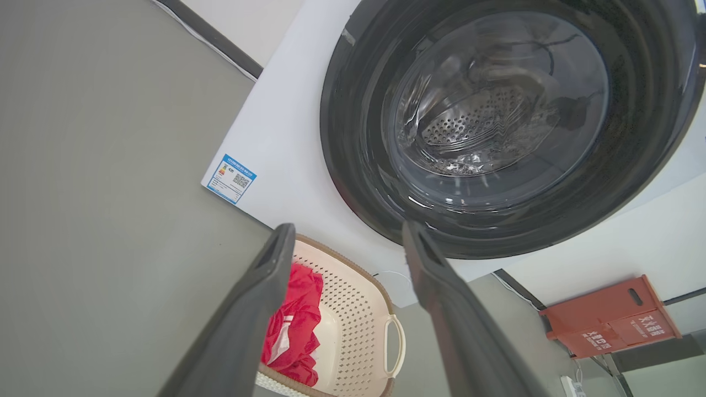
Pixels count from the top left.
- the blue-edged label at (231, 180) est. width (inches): 3
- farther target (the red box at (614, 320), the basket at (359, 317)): red box
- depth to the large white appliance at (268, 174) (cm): 52
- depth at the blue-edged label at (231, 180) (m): 0.55
